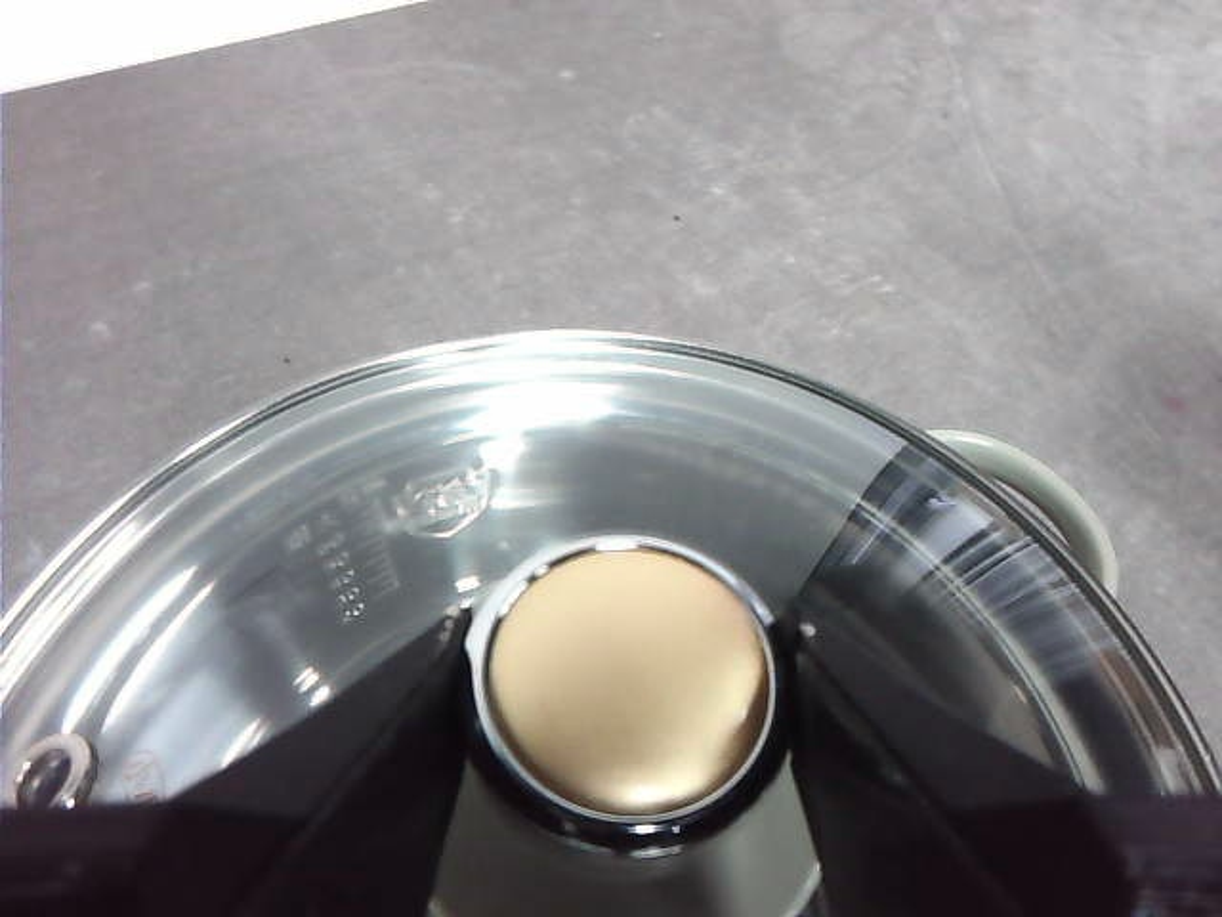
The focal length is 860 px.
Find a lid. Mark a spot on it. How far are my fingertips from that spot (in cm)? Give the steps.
Where the fingertips would meet: pixel (624, 634), depth ≈ 13.3 cm
Lid: pixel (401, 491), depth ≈ 21.9 cm
Forward = object depth - fingertip depth = 21.9 - 13.3 = 8.6 cm
Right of the fingertips ≈ -5.6 cm
Down from the fingertips ≈ -1.9 cm
Total distance = √(forward² + right² + down²) = √(8.6² + (-5.6)² + (-1.9)²) = 10.4 cm
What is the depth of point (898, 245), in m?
0.49
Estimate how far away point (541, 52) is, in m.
0.58
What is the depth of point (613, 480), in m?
0.23
